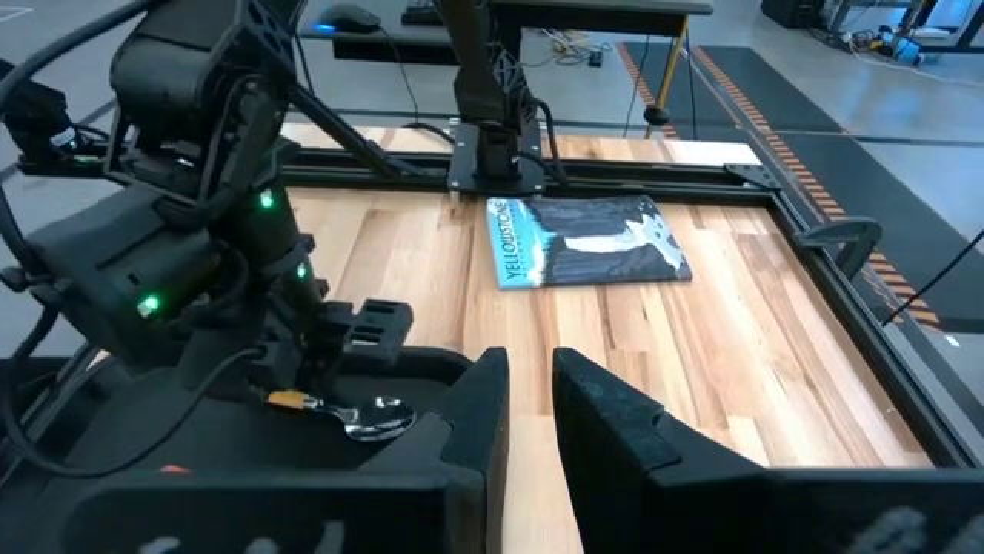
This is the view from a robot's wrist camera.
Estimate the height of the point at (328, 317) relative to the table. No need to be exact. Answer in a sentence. Measured up from the table, the point at (328, 317) is at 11 cm.
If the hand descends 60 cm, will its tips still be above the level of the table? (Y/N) N
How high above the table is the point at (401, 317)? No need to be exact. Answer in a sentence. The point at (401, 317) is 11 cm above the table.
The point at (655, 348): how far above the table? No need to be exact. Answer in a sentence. The point at (655, 348) is 0 cm above the table.
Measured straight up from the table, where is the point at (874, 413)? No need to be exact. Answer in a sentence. The point at (874, 413) is 0 cm above the table.
